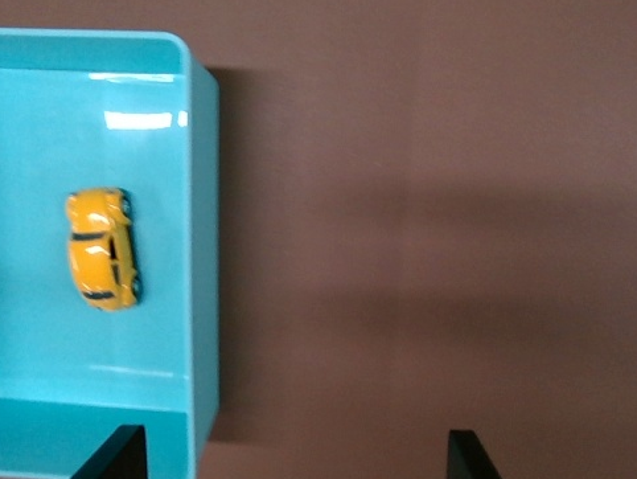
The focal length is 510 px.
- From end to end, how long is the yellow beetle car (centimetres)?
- Approximately 10.2 centimetres.
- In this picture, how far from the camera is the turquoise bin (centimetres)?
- The camera is 48.1 centimetres from the turquoise bin.
